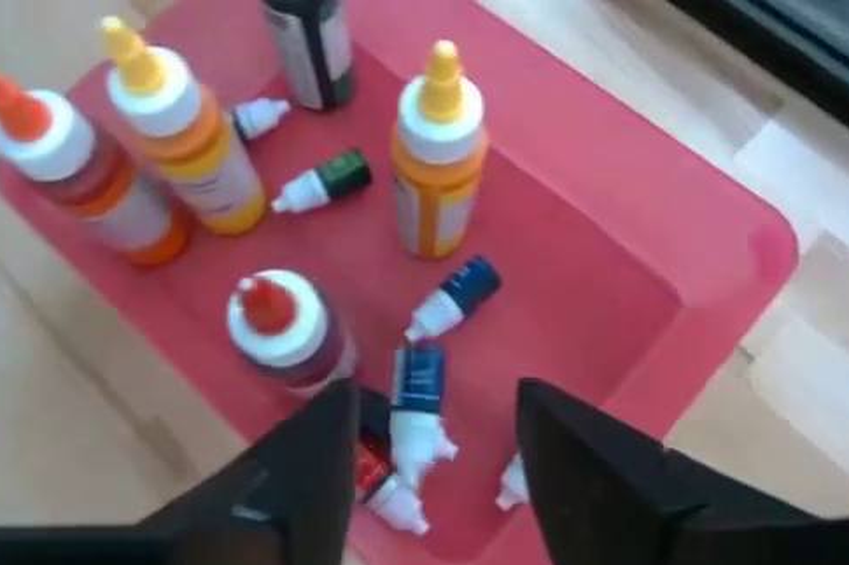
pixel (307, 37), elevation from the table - 0.055 m
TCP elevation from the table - 0.145 m
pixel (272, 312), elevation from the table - 0.103 m
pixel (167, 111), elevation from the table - 0.092 m
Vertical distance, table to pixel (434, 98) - 0.103 m
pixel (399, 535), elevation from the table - 0.000 m
